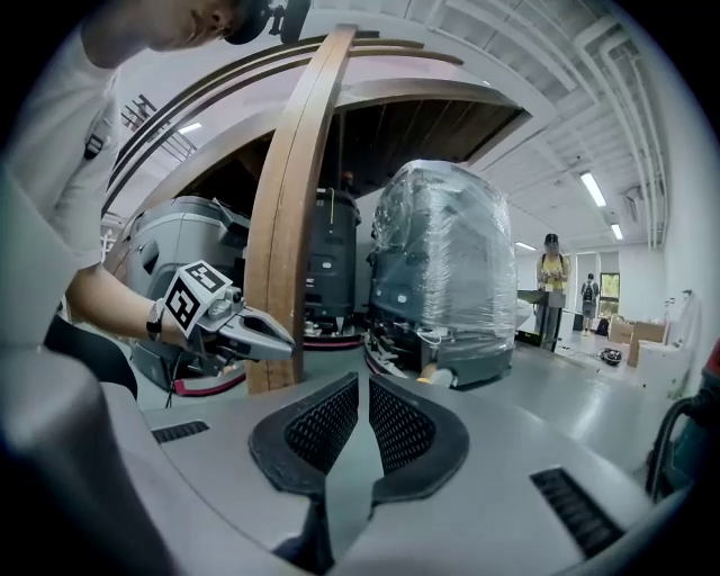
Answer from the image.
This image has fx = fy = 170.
Camera distance of the point at <443, 241>?
[A] 24.3 inches [B] 13.9 inches
A
Camera distance of the point at <387, 191>?
[A] 23.9 inches [B] 34.6 inches [C] 50.2 inches [D] 72.8 inches
B
Camera distance of the point at <362, 443>?
[A] 6.1 inches [B] 9.6 inches [C] 15.3 inches [D] 3.8 inches
C
Camera distance of the point at <261, 347>?
[A] 4.0 inches [B] 2.1 inches [C] 1.1 inches [D] 7.7 inches
D
